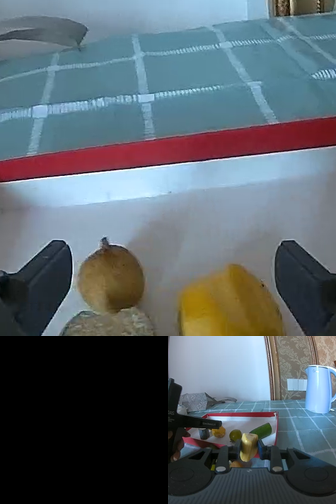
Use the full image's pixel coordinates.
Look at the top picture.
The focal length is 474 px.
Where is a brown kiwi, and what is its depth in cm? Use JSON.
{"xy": [112, 279], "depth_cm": 19.0}
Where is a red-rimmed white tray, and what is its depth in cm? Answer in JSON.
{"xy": [217, 148], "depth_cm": 26.9}
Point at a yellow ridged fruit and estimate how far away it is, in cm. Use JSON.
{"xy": [231, 318], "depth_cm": 16.6}
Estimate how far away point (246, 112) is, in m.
0.356
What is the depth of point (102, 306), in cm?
18.8
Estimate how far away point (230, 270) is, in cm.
18.6
